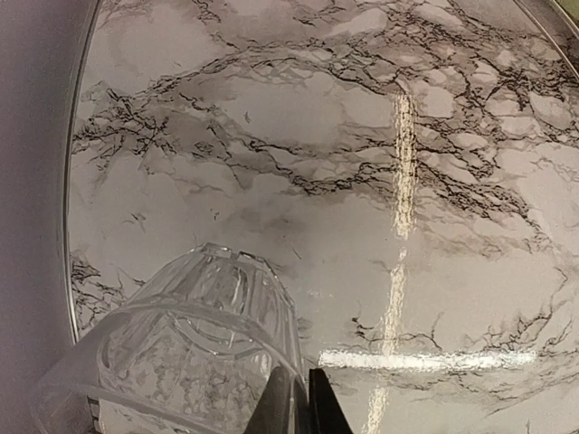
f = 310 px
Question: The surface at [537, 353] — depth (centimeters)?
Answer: 15.9 centimeters

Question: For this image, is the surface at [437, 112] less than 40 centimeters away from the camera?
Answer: yes

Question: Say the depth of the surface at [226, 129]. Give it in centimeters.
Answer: 19.0 centimeters

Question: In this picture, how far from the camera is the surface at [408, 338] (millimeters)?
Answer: 176 millimeters

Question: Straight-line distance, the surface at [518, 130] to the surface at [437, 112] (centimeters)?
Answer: 5.9 centimeters

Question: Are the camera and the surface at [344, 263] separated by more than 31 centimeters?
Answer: no

